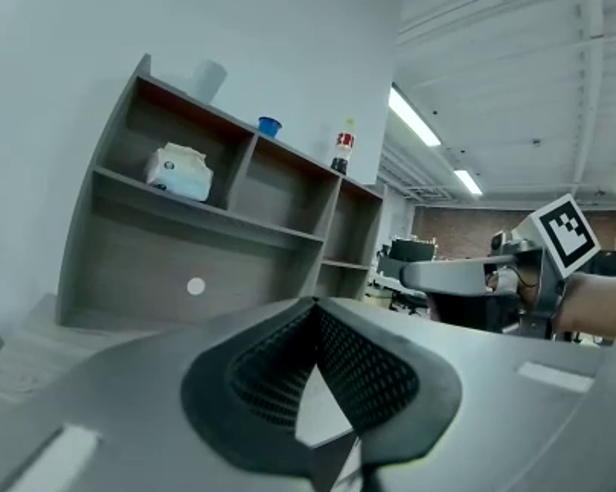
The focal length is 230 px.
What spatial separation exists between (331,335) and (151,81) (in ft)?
1.83

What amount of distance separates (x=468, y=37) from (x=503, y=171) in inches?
119.53

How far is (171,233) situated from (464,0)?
89.12 inches

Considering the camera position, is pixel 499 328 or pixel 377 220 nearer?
pixel 499 328

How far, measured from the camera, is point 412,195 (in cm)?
507.1

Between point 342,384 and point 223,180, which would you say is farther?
point 223,180

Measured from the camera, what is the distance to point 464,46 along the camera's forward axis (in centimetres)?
125.4

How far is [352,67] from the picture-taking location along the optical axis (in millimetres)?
824

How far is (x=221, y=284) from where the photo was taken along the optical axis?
0.68 m

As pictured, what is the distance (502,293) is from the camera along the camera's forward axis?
0.578 feet

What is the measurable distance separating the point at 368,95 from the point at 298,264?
0.84 meters

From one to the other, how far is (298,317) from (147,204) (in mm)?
579

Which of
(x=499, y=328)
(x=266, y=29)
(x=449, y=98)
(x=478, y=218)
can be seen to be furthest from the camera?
(x=478, y=218)

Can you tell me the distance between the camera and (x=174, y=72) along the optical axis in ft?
1.50

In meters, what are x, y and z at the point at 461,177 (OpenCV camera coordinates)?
(2.649, -1.069, 3.376)

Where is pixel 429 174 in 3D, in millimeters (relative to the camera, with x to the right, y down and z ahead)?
(2547, -1408, 4277)

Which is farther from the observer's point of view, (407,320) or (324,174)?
(324,174)

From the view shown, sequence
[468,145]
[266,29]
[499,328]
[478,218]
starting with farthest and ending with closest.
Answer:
[478,218]
[468,145]
[266,29]
[499,328]

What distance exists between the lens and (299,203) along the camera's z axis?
30.90 inches

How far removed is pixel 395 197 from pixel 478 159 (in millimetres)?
2100

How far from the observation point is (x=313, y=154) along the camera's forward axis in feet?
2.58

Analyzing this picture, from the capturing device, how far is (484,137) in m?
2.51

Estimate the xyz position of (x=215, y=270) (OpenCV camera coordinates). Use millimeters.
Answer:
(-265, 77, 656)
